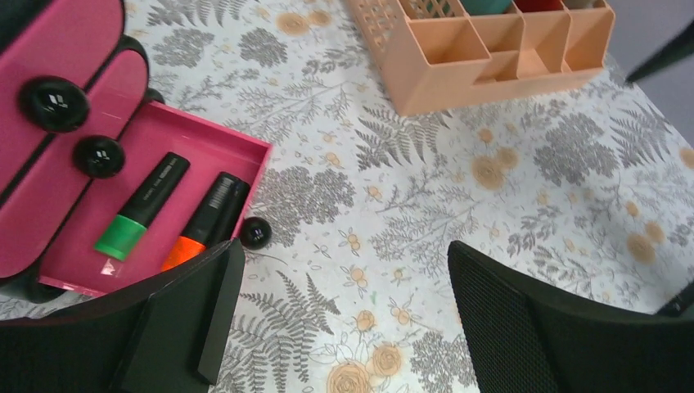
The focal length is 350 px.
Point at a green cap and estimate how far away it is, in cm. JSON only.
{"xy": [119, 239], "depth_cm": 28.7}
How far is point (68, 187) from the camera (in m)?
0.241
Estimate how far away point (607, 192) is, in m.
0.469
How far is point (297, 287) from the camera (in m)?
0.331
